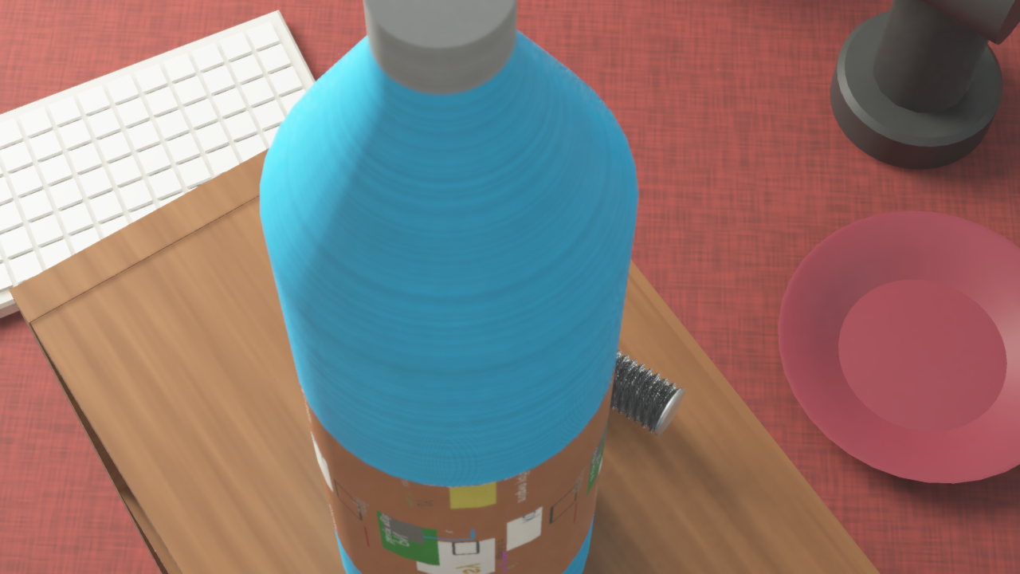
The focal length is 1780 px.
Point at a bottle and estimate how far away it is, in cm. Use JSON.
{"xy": [453, 289], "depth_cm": 38.2}
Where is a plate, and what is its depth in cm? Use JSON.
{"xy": [910, 344], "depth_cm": 105.3}
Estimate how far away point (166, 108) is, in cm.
110.9
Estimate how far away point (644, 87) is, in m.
1.139
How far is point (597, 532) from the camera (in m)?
0.619
